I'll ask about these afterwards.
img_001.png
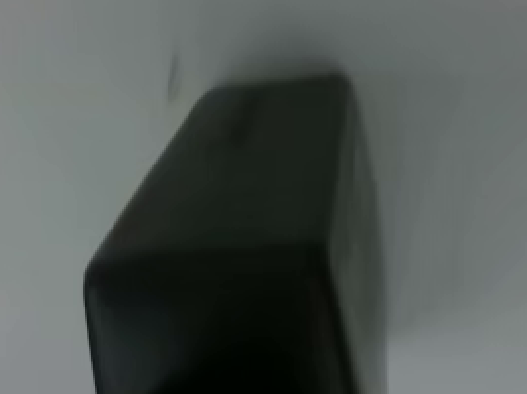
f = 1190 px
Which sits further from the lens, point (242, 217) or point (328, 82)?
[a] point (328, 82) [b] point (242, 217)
a
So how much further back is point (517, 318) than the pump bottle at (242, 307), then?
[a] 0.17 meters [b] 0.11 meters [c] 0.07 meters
b
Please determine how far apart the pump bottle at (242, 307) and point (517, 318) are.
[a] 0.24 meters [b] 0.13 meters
b
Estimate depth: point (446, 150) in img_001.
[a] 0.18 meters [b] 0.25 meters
b
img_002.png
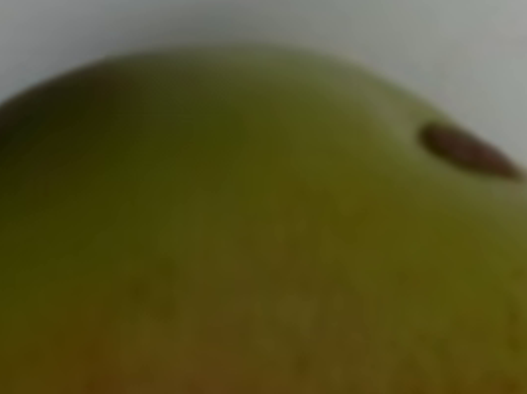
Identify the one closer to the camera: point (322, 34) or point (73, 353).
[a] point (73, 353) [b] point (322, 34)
a
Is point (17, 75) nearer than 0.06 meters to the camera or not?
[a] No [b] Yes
a
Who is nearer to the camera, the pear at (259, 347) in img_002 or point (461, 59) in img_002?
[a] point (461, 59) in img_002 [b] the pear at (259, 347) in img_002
b
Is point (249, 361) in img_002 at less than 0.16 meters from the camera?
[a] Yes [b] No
a
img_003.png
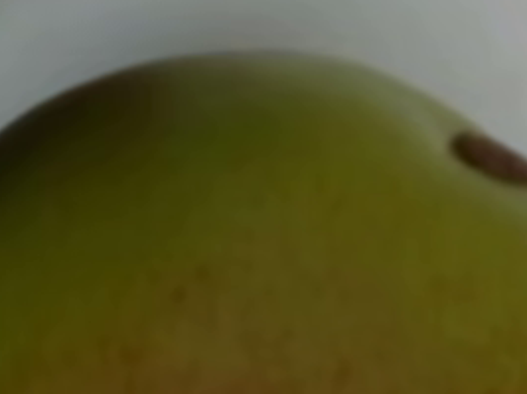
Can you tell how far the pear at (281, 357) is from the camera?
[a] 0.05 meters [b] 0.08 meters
b
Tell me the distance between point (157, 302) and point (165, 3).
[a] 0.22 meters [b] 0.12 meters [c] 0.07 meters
c
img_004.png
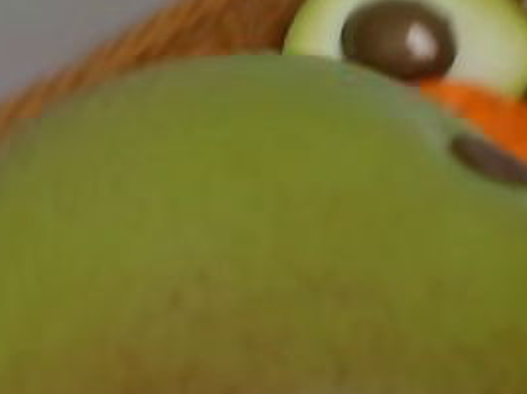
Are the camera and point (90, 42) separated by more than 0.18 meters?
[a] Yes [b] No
a
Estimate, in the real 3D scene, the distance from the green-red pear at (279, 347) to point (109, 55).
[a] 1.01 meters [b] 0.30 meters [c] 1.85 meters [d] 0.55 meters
b
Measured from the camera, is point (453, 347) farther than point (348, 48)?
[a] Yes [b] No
b
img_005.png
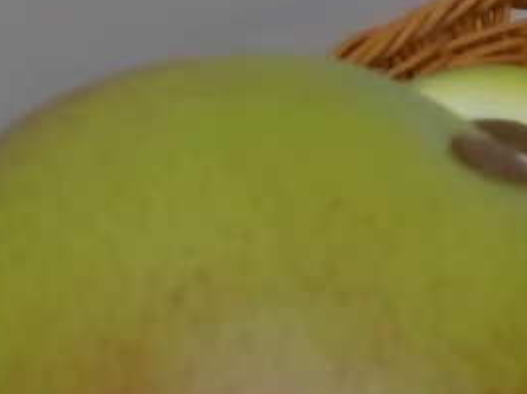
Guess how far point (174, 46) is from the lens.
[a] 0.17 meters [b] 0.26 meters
b
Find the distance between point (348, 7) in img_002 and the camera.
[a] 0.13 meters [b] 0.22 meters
a
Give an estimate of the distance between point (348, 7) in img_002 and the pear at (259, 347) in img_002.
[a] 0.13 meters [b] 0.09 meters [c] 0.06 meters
c
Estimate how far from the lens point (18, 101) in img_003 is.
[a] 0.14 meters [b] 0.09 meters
a
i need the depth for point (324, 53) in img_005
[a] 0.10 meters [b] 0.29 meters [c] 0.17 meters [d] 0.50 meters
b
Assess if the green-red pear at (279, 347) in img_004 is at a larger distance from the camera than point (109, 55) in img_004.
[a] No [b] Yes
a
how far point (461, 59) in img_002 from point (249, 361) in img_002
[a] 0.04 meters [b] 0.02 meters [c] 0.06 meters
c
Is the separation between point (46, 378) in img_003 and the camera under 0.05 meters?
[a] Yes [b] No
b
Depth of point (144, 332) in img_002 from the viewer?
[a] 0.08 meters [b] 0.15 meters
a
